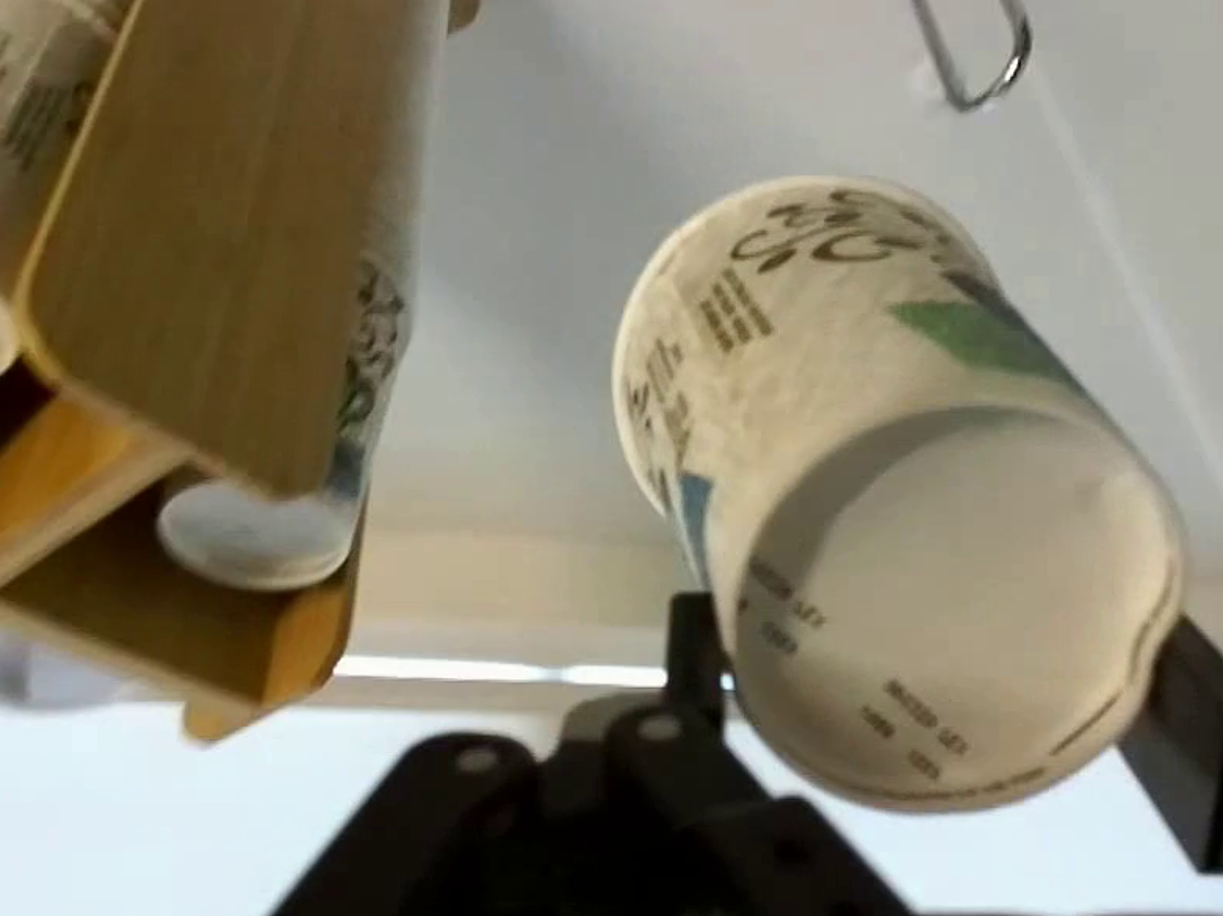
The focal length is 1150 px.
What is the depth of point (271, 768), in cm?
111.5
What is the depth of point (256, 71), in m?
0.406
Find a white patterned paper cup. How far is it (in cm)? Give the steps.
Position in the image: (904, 489)
Endpoints: (721, 621), (1057, 360)
Apparent span = √((1057 - 721)² + (621 - 360)²) = 425 px
Actual span ≈ 5.5 cm
Distance = focal length · actual span / apparent span = 1150 · 5.5 / 425 = 14.9 cm
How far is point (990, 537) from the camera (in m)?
0.146
